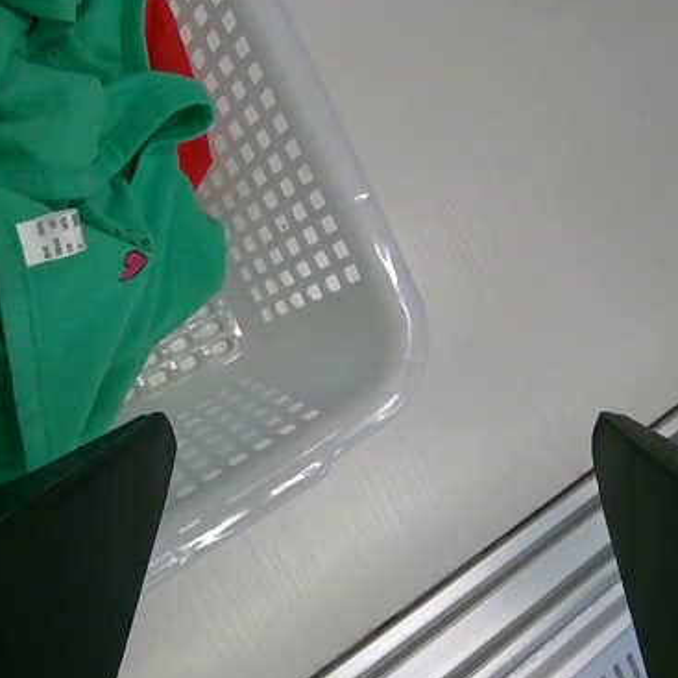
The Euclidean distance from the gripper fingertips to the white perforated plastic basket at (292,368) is sixteen centimetres.
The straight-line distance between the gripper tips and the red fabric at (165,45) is twenty-one centimetres.
